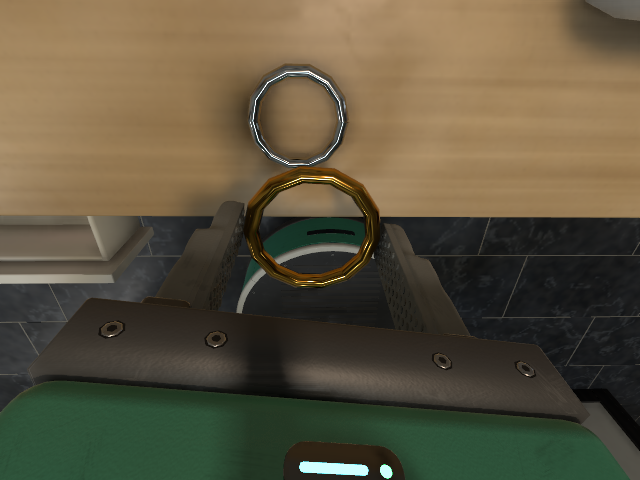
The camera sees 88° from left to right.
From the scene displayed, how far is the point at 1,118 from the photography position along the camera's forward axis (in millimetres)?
203

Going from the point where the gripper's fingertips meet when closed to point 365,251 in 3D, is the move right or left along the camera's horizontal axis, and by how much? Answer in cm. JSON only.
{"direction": "right", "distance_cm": 2.6}

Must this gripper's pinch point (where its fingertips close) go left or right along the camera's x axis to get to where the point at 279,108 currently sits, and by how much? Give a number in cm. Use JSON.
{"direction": "left", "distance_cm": 2.1}

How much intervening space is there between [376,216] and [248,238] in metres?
0.062

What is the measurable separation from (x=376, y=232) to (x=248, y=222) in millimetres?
61

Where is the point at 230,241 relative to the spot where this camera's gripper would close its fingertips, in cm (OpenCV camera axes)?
(-3.1, 0.5, -3.7)

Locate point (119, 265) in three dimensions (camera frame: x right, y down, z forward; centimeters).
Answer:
(-32.4, 4.1, 53.2)

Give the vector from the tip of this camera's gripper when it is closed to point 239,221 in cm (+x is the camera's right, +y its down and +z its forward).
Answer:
(-3.2, -0.3, -2.0)

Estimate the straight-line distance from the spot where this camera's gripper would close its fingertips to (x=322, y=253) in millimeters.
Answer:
730

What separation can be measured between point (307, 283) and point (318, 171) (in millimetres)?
61

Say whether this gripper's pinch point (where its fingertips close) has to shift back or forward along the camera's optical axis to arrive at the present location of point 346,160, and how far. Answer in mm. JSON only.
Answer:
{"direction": "forward", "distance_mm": 59}

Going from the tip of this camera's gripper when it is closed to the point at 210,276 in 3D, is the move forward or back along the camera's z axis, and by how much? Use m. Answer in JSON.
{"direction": "back", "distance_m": 0.059}

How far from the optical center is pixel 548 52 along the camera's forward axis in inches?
7.65

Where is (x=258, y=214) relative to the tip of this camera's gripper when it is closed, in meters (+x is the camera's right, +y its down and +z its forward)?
(-0.024, -0.007, -0.013)

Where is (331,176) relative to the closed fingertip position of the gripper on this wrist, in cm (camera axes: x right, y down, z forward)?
(0.9, -2.3, -2.2)

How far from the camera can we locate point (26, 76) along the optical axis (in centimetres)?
19.1

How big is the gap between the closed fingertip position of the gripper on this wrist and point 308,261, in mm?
743

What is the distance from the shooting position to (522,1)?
181 millimetres

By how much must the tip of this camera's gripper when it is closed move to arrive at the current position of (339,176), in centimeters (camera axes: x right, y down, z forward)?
(1.2, -2.3, -2.1)

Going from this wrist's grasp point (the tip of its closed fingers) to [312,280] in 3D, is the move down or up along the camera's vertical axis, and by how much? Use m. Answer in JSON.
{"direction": "down", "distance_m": 0.026}
